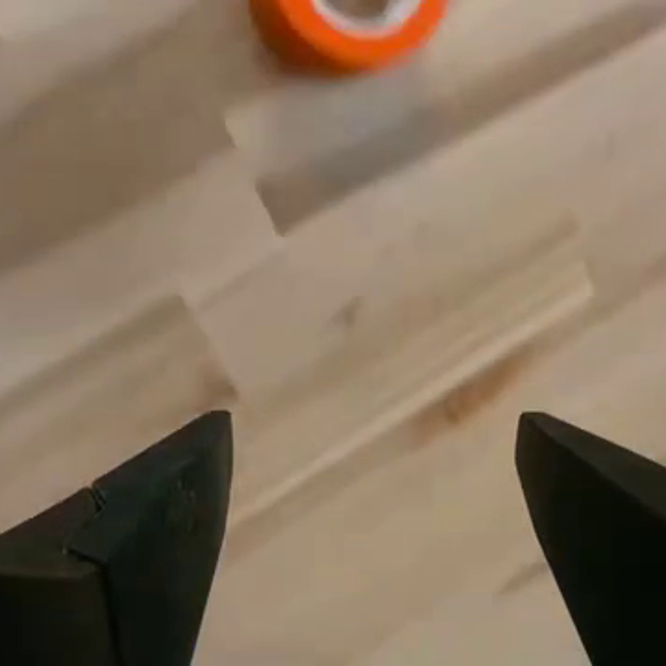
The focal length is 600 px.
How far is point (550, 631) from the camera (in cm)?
29.5
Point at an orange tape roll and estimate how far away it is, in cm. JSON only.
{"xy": [324, 39], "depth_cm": 17.7}
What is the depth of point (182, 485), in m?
0.076
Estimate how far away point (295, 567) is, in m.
0.241
